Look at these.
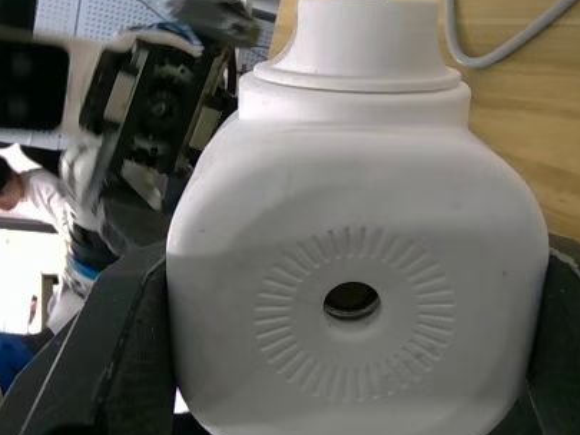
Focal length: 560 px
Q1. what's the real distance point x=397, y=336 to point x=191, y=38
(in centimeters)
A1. 17.7

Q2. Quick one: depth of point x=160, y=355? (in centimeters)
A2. 8.5

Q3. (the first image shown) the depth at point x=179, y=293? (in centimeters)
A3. 8.3

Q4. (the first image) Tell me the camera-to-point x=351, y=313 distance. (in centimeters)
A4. 8.7

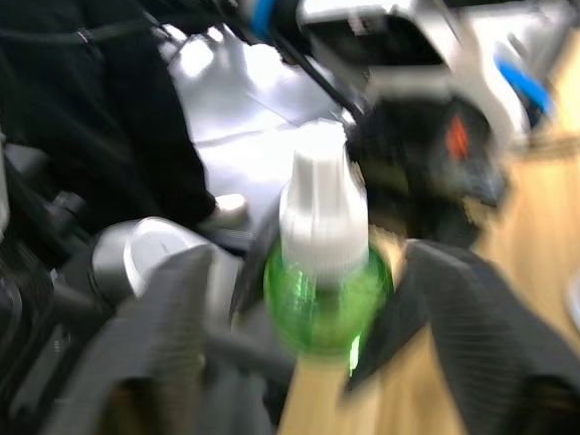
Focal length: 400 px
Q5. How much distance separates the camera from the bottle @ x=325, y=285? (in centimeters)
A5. 12.6

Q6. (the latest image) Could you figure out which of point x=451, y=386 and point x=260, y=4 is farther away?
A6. point x=260, y=4

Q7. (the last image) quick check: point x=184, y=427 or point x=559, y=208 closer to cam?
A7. point x=184, y=427

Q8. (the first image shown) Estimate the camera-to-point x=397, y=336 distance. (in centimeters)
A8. 8.5

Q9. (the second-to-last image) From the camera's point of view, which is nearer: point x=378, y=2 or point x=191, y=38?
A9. point x=378, y=2

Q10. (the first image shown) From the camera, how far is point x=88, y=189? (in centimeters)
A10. 23.0

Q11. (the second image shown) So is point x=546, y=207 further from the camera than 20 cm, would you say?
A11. Yes

